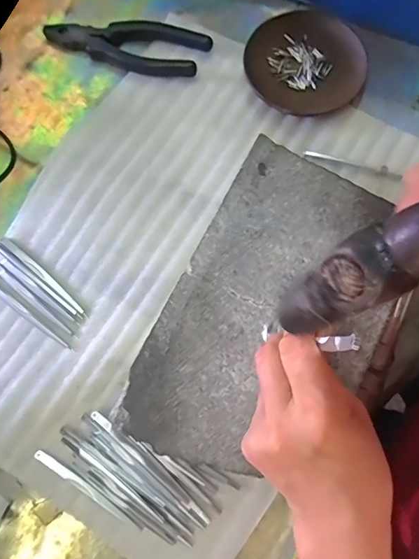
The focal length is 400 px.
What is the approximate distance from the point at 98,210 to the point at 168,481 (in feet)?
0.788

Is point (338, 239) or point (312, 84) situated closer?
point (338, 239)

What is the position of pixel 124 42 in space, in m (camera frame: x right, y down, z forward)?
(-0.084, -0.234, 0.410)

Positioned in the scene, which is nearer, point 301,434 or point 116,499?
point 301,434

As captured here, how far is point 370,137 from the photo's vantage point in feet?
1.268

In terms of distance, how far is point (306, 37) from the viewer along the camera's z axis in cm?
41.1

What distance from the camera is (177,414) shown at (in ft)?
0.917

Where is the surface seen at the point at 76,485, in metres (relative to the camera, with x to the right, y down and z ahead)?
(-0.106, 0.165, 0.321)

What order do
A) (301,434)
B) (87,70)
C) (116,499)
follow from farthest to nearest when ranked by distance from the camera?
(87,70), (116,499), (301,434)

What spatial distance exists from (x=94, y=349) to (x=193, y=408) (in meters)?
0.111

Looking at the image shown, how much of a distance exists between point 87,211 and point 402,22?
345 mm

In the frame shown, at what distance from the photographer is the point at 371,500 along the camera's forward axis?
0.204m

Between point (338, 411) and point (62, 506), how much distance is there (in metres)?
0.249

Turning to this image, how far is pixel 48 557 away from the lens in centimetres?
31.2

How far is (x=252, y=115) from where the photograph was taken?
0.390m

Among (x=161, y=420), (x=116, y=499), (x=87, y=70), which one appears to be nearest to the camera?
(x=161, y=420)

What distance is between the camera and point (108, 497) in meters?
0.316

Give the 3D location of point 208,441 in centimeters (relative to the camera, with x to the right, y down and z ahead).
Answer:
(0.0, 11.1, 27.5)

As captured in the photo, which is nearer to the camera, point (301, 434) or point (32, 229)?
point (301, 434)

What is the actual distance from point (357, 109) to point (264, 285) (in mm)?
219

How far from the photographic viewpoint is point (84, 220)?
14.68 inches

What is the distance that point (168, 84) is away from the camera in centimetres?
40.8

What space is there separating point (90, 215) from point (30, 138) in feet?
0.347
